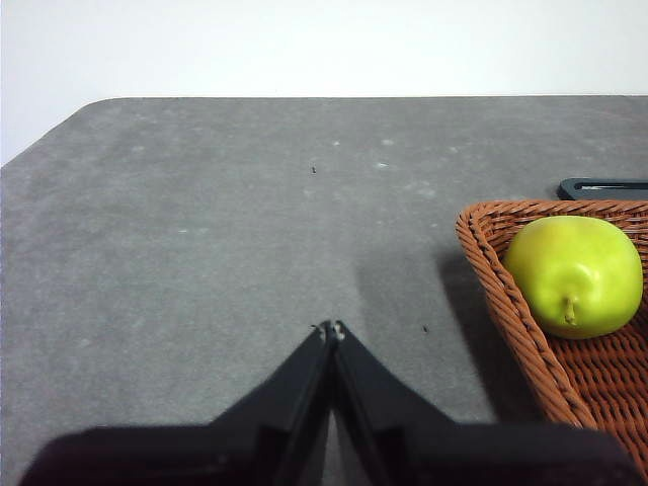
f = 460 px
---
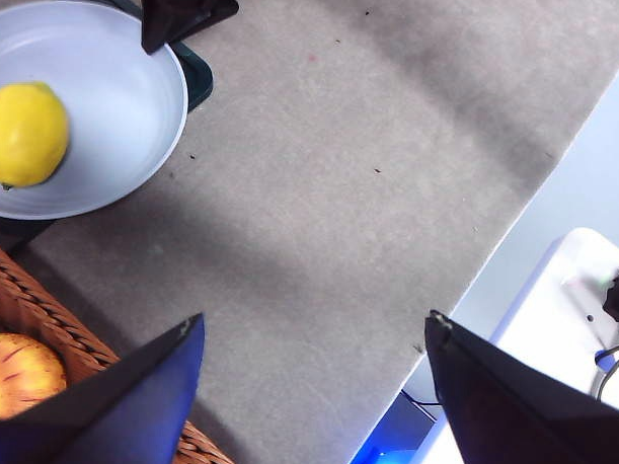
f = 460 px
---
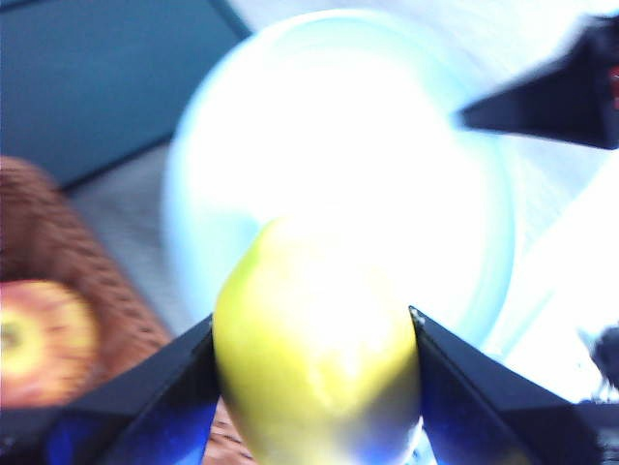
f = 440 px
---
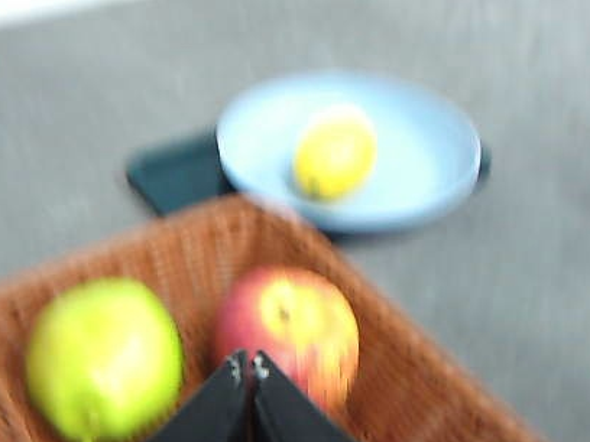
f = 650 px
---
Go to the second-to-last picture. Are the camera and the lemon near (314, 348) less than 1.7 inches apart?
no
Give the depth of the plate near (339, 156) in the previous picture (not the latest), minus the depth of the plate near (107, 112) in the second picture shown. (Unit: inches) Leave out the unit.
-6.8
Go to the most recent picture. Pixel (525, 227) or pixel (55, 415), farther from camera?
pixel (525, 227)
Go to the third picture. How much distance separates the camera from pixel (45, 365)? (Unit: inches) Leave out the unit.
8.5
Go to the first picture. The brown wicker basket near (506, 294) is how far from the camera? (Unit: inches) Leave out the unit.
9.1
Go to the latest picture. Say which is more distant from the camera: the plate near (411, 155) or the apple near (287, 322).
plate
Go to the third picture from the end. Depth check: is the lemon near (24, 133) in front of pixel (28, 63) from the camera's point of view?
yes
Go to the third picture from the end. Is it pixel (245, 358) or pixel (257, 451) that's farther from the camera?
pixel (245, 358)
